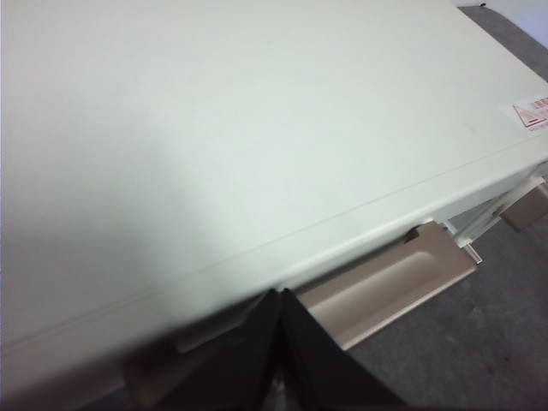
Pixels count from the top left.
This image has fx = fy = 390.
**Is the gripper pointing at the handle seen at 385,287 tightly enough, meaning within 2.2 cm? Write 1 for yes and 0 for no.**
0

